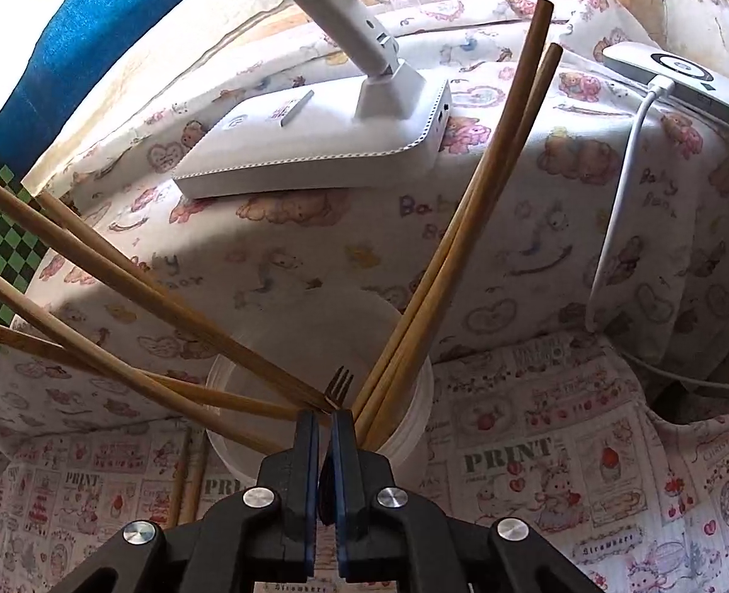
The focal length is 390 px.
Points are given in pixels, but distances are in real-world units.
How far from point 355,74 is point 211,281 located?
0.145 meters

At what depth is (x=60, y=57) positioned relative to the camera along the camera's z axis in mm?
159

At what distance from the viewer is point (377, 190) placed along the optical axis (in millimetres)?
149

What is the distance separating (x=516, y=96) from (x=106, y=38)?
241 millimetres

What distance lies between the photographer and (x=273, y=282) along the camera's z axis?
0.181 metres

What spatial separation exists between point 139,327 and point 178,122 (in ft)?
0.449

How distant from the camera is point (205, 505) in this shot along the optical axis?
0.718ft

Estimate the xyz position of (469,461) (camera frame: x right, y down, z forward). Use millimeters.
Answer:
(62, 94, 204)

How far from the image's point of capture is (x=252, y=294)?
186 mm

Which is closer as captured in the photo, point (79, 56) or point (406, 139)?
point (406, 139)

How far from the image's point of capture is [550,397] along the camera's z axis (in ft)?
0.704

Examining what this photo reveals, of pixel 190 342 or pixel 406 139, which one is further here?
pixel 190 342

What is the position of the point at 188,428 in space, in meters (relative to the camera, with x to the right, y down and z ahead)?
(-0.134, 0.100, 0.262)

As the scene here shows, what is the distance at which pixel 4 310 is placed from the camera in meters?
0.177

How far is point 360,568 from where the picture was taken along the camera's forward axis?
6.2cm

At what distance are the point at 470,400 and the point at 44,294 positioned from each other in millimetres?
280

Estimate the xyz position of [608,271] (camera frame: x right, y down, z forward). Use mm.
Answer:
(148, -17, 199)

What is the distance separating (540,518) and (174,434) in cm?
26.6

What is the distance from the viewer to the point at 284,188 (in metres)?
0.153

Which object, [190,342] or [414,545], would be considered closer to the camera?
[414,545]

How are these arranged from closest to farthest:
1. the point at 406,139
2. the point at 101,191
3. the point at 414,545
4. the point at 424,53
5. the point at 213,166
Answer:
the point at 414,545 → the point at 406,139 → the point at 213,166 → the point at 424,53 → the point at 101,191

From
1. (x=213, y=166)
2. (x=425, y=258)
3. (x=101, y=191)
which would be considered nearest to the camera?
(x=213, y=166)

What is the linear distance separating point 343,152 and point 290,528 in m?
0.118
